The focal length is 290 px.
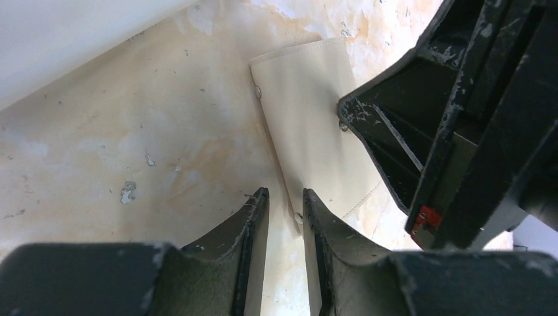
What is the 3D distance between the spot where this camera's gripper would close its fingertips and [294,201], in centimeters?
1.6

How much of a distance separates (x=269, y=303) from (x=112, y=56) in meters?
0.141

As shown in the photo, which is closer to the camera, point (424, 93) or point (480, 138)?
point (480, 138)

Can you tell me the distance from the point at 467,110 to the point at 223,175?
0.340 feet

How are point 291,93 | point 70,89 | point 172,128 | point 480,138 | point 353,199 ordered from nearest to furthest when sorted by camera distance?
point 480,138
point 70,89
point 172,128
point 291,93
point 353,199

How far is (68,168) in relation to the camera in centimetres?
10.0

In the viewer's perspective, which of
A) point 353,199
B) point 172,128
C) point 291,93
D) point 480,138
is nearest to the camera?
point 480,138

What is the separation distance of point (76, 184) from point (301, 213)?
11.0 centimetres

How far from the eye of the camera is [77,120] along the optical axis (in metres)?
0.102

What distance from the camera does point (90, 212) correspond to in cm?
10.4

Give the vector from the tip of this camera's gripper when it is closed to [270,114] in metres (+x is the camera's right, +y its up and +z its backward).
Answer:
(-0.007, 0.042, -0.002)

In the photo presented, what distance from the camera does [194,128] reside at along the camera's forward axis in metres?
0.130

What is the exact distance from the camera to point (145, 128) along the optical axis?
117 mm

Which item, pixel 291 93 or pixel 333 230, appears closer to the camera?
pixel 333 230

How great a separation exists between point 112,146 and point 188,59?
0.051 metres

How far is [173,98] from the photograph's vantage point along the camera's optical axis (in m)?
0.124

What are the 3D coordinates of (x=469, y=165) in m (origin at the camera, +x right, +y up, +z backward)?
(0.047, -0.002, -0.072)

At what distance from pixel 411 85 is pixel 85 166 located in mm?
128

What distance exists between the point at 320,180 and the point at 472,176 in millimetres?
93

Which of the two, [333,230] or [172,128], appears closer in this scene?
[333,230]

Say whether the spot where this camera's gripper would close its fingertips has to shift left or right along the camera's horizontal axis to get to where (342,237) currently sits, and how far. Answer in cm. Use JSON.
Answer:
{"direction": "right", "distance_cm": 1.8}

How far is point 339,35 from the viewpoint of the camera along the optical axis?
0.198 metres

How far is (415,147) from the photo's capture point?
113 mm

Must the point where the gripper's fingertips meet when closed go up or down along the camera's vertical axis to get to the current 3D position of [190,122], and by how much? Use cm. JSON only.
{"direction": "up", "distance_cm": 3.5}

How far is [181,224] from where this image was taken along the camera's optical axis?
0.413 feet

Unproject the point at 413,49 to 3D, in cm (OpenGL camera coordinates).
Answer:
(4.3, 3.6, -9.4)

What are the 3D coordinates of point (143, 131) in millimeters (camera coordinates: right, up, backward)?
(-58, 11, -116)
